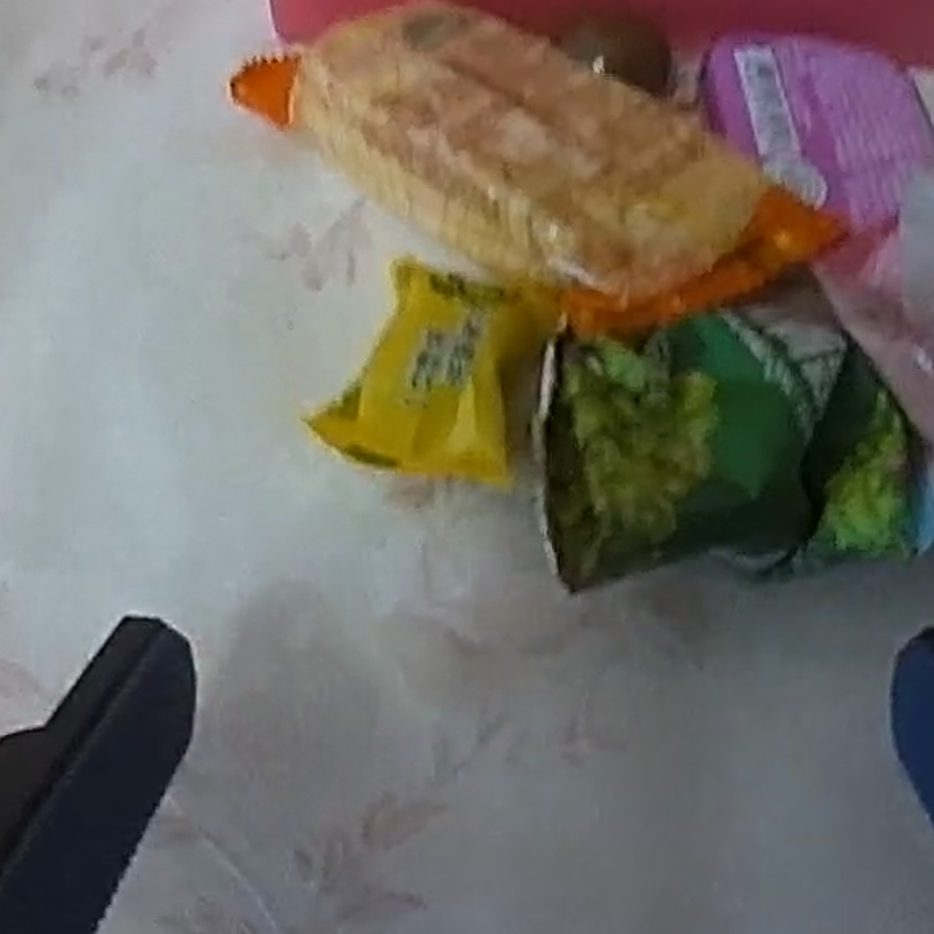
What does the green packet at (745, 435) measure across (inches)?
about 1.4 in

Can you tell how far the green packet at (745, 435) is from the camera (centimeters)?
about 12.1 cm

